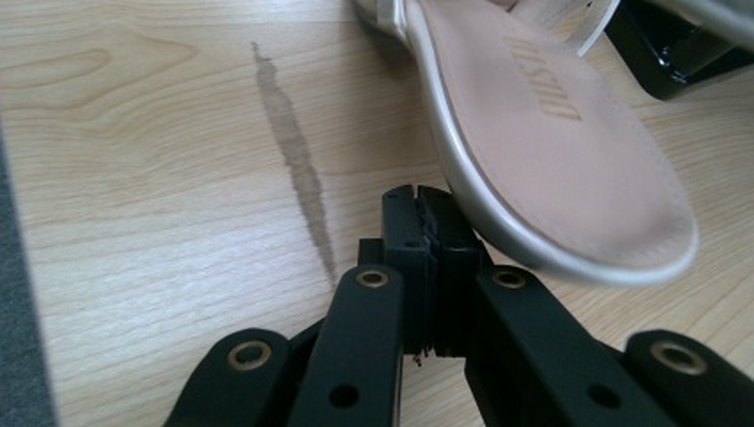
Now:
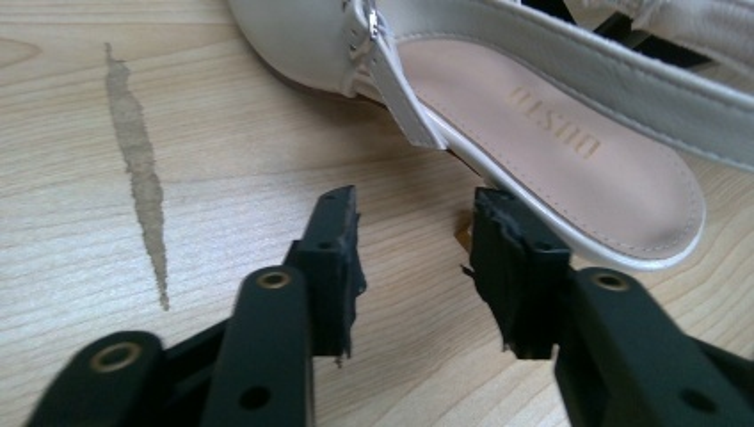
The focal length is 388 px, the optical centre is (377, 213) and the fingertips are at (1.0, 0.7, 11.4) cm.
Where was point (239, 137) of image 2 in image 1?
[381, 130]
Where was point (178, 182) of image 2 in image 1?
[333, 174]
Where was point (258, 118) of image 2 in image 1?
[396, 111]
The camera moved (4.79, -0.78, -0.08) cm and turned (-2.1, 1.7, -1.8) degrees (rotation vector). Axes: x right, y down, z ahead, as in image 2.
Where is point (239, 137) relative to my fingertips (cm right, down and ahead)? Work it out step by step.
Match in image 1: (381, 130)
Lens distortion: small
Without the rotation = (381, 130) rotated by (2.1, -1.7, 1.8) degrees = (372, 115)
Parallax in x = 372 - 239 = 133 px
Pixels from centre = 372 - 377 = -5 px
Depth = (focal length · move right - pixels from centre · move ahead) / parallax = (388 · 4.79 - (-5) · (-0.08)) / 133 = (1858.52 - 0.4) / 133 = 1858.12 / 133 = 14.0 cm
Right of the camera = (x - centre x) · depth / focal length = (239 - 377) · 14.0 / 388 = -5.0 cm
Down from the camera = (y - centre y) · depth / focal length = (137 - 213) · 14.0 / 388 = -2.7 cm
From the fingertips = (right, down, depth) - fingertips = (-5.0, -2.7, 14.0) - (1.0, 0.7, 11.4) = (-6.0, -3.4, 2.6) cm
Would closing now pinch that exact spot? no
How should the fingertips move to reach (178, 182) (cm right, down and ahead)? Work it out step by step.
Match in image 1: (333, 174)
Lens distortion: small
Without the rotation = (333, 174) rotated by (2.1, -1.7, 1.8) degrees = (323, 158)
Parallax in x = 323 - 178 = 145 px
Pixels from centre = 323 - 377 = -54 px
Depth = (focal length · move right - pixels from centre · move ahead) / parallax = (388 · 4.79 - (-54) · (-0.08)) / 145 = (1858.52 - 4.32) / 145 = 1854.2 / 145 = 12.8 cm
Right of the camera = (x - centre x) · depth / focal length = (178 - 377) · 12.8 / 388 = -6.6 cm
Down from the camera = (y - centre y) · depth / focal length = (182 - 213) · 12.8 / 388 = -1.0 cm
From the fingertips = (right, down, depth) - fingertips = (-6.6, -1.0, 12.8) - (1.0, 0.7, 11.4) = (-7.6, -1.7, 1.4) cm
Would closing now pinch that exact spot? no
